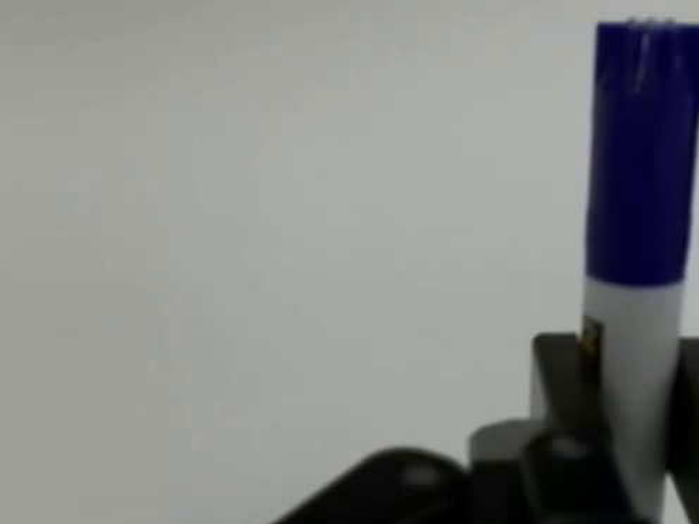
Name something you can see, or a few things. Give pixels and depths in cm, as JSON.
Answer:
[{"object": "marker", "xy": [640, 169], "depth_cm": 14.4}]

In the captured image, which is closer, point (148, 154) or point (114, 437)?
point (114, 437)

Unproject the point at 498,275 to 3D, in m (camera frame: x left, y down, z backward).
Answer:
(-0.048, 0.004, -0.330)

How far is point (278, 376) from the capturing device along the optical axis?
1.006ft

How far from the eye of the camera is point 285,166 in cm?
32.9

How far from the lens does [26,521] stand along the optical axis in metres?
0.28

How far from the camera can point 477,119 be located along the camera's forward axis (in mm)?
347

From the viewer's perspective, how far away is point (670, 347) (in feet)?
0.49

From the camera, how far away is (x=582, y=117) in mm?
355

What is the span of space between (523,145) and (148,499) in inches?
6.50

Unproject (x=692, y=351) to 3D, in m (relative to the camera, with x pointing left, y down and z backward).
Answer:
(-0.054, 0.014, -0.157)

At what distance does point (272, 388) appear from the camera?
305mm

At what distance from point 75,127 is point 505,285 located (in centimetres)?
14.0

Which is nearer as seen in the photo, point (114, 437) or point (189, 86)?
point (114, 437)

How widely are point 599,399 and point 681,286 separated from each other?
21mm

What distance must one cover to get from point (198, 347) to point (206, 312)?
0.01 metres

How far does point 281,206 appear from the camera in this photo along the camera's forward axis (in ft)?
1.06

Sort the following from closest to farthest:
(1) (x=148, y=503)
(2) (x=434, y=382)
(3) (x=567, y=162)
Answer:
(1) (x=148, y=503) < (2) (x=434, y=382) < (3) (x=567, y=162)
